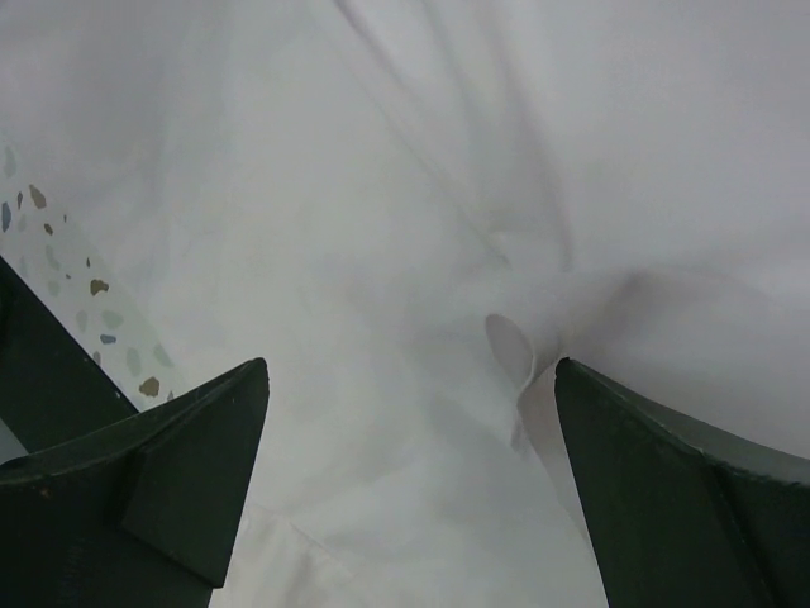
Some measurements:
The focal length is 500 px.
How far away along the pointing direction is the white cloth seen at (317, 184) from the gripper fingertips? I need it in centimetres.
11.1 cm
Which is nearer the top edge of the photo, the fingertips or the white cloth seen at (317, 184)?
The white cloth seen at (317, 184)
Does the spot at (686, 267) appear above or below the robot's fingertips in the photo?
Above
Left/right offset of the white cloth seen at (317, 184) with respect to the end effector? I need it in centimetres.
Left 4.4 cm
